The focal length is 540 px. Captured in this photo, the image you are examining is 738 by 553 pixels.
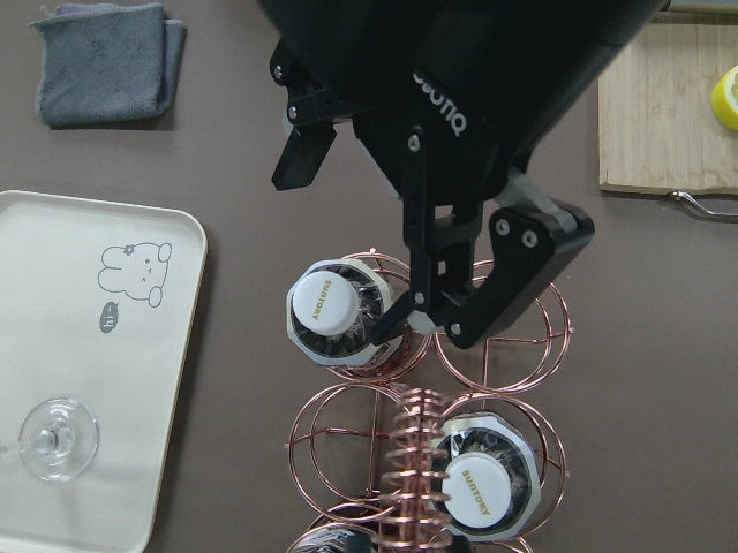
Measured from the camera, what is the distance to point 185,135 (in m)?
0.511

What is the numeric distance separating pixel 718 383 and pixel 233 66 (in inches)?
20.75

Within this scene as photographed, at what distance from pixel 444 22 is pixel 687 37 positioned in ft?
1.612

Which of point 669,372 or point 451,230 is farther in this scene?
point 669,372

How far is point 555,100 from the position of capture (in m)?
0.138

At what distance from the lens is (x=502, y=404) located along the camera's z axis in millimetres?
457

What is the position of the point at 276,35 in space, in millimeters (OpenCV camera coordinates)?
(-92, -242, 530)

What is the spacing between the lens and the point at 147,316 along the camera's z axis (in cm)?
47.8

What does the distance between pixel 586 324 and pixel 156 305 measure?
1.247 feet

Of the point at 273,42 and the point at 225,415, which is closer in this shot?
the point at 225,415

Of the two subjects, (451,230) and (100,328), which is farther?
(100,328)

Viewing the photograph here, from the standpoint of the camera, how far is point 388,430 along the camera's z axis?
0.455 m

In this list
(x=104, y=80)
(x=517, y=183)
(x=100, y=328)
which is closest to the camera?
(x=517, y=183)

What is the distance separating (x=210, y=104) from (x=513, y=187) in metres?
0.427

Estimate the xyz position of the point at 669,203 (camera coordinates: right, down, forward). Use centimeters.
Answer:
(27.2, -6.9, 48.6)

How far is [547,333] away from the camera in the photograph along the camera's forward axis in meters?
0.466

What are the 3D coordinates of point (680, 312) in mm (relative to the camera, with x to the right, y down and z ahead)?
(271, 29, 467)

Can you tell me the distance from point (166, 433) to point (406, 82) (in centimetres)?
39.2

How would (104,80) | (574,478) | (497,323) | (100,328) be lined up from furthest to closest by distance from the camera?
(104,80)
(100,328)
(574,478)
(497,323)

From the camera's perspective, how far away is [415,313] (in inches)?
8.18

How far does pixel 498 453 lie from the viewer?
11.56 inches

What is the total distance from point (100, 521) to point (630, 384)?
461 mm

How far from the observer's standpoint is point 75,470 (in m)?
0.454
